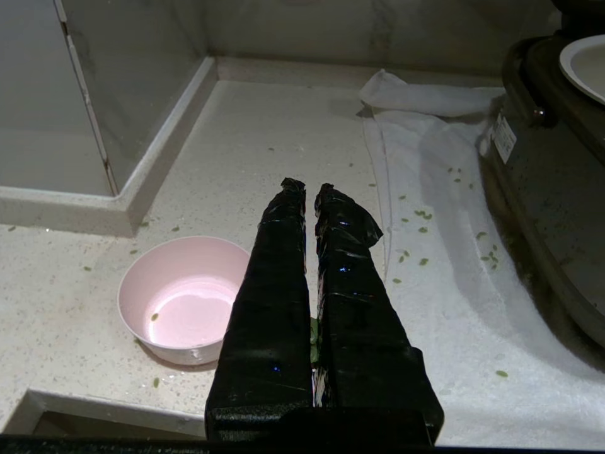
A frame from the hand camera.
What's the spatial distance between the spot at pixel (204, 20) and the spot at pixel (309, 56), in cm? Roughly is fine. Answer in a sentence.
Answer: Measured point to point, the spot at pixel (204, 20) and the spot at pixel (309, 56) are 18 cm apart.
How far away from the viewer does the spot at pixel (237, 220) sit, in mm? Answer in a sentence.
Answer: The depth of the spot at pixel (237, 220) is 458 mm.
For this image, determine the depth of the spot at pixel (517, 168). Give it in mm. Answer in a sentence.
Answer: In camera coordinates, the spot at pixel (517, 168) has a depth of 405 mm.
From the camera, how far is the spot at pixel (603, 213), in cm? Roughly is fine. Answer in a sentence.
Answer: From the lens, the spot at pixel (603, 213) is about 31 cm away.
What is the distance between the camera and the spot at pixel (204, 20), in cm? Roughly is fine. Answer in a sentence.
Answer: From where the picture was taken, the spot at pixel (204, 20) is about 67 cm away.
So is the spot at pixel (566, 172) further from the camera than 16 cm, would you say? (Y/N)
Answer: Y.
